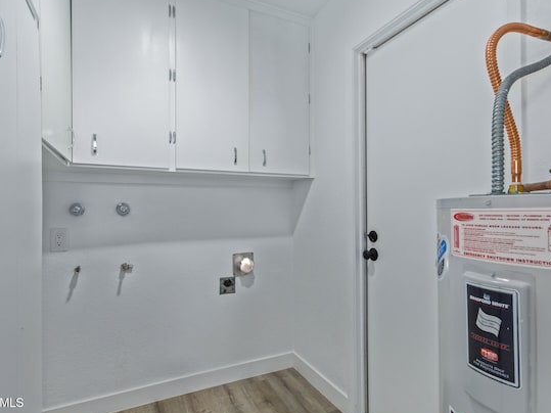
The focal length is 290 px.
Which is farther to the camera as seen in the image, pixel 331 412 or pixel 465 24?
pixel 331 412

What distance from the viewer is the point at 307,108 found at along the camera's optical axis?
6.71ft

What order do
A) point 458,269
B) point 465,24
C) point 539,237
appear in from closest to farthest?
point 539,237, point 458,269, point 465,24

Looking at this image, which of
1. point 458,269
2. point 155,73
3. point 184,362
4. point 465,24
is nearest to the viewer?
point 458,269

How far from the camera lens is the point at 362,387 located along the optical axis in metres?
1.68

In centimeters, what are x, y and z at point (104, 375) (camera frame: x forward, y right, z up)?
(179, -104, -103)

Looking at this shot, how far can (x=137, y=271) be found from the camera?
188 cm

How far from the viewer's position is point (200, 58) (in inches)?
68.5

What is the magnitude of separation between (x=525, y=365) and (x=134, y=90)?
1.89 metres

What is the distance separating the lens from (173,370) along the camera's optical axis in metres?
1.95

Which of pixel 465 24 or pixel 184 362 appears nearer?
pixel 465 24

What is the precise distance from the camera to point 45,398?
166 centimetres

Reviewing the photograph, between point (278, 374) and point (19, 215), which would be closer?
point (19, 215)

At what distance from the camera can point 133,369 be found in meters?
1.85

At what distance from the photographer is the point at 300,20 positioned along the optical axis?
6.59ft

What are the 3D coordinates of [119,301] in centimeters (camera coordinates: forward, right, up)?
(183, -98, -59)

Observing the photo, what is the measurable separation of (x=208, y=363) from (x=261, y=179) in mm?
1364

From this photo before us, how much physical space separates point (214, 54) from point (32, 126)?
1177mm

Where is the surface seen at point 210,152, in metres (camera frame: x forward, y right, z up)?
(1.77, -0.40, 0.33)

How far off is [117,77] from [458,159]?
1.72 m

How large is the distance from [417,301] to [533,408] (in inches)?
31.7

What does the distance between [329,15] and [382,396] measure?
7.50 feet

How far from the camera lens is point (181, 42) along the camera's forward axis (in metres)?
1.69
